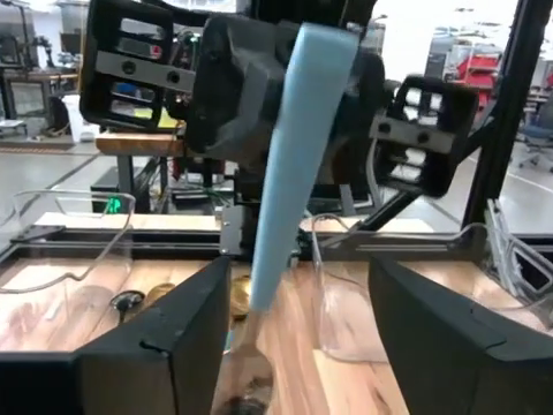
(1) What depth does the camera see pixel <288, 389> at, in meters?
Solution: 0.361
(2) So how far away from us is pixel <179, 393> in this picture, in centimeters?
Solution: 6.1
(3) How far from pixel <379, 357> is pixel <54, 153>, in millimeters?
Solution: 4863
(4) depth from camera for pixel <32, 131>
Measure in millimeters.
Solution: 4872
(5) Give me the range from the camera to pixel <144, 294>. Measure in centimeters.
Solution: 49.1
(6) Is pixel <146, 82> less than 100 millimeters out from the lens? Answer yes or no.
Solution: no
